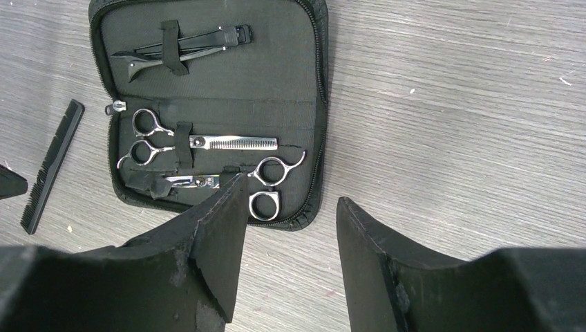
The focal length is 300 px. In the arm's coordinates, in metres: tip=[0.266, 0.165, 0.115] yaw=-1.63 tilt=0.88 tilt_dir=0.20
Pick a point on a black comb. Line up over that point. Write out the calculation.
Black comb: pixel (72, 117)
Spot straight below the gripper: (326, 182)
Error right in the picture ≈ -0.273 m
Error up in the picture ≈ 0.060 m
Picture right, in the arm's axes = (cos(yaw), sin(yaw)) = (cos(-1.63), sin(-1.63)) = (-0.059, -0.998)
Picture up, in the arm's axes = (-sin(yaw), cos(yaw)) = (0.998, -0.059)
Move = error right · picture right + error up · picture up = -0.273 · (-0.059, -0.998) + 0.060 · (0.998, -0.059) = (0.076, 0.269) m
New position = tip + move = (0.266, 0.165) + (0.076, 0.269) = (0.342, 0.434) m
Length of the move = √(0.076² + 0.269²) = 0.280 m
Lined up before moving (within 0.02 m)? 0.280 ≥ 0.02, so no
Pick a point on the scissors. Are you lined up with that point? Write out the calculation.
Scissors: pixel (206, 142)
Spot straight below the gripper: (326, 182)
Error right in the picture ≈ -0.105 m
Error up in the picture ≈ 0.034 m
Picture right, in the arm's axes = (cos(yaw), sin(yaw)) = (cos(-1.63), sin(-1.63)) = (-0.059, -0.998)
Picture up, in the arm's axes = (-sin(yaw), cos(yaw)) = (0.998, -0.059)
Move = error right · picture right + error up · picture up = -0.105 · (-0.059, -0.998) + 0.034 · (0.998, -0.059) = (0.040, 0.103) m
New position = tip + move = (0.266, 0.165) + (0.040, 0.103) = (0.306, 0.268) m
Length of the move = √(0.040² + 0.103²) = 0.110 m
Lined up (within 0.02 m)? 0.110 ≥ 0.02, so no
